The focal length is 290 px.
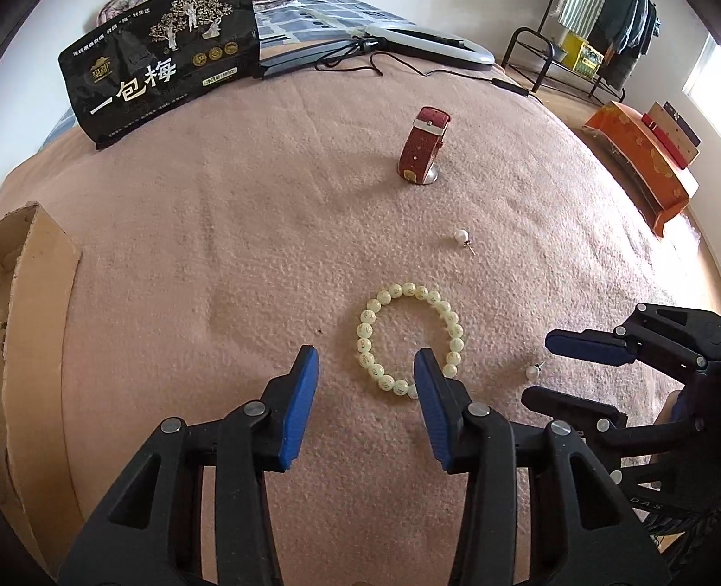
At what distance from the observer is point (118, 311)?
13.3 centimetres

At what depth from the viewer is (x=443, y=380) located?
95 millimetres

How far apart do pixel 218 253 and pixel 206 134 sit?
143mm

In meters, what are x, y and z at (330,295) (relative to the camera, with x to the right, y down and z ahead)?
(-0.016, 0.001, 0.154)

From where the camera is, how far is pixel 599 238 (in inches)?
8.10

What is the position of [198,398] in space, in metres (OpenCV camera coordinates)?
(-0.083, 0.055, 0.122)

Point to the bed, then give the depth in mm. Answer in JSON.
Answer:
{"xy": [252, 212], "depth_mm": 172}

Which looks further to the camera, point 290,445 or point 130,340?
point 130,340

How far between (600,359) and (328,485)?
0.161m

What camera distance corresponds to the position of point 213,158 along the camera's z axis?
0.629ft

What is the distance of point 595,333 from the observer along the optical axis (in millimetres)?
123

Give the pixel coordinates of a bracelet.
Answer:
(409, 338)

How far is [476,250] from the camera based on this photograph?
0.578 ft

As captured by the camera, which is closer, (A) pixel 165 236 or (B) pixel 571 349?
(B) pixel 571 349

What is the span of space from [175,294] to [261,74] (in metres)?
0.274

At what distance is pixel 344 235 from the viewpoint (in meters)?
0.171

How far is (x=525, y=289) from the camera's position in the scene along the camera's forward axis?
0.169 meters

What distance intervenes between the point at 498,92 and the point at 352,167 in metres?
0.319

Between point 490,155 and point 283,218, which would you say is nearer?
point 283,218
